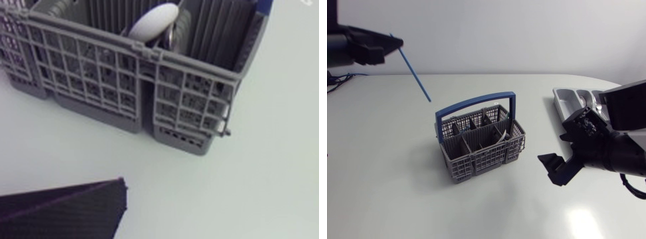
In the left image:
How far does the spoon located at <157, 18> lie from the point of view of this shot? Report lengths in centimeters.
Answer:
The camera is 18.8 cm from the spoon located at <157, 18>.
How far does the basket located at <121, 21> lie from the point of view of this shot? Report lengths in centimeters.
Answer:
The camera is 28.2 cm from the basket located at <121, 21>.
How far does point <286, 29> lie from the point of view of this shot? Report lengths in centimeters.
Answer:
The camera is 37.9 cm from point <286, 29>.
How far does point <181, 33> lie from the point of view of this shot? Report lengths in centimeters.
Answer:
The camera is 23.8 cm from point <181, 33>.
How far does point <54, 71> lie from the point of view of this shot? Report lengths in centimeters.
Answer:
The camera is 25.2 cm from point <54, 71>.
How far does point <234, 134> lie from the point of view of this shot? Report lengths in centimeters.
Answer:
The camera is 29.6 cm from point <234, 134>.
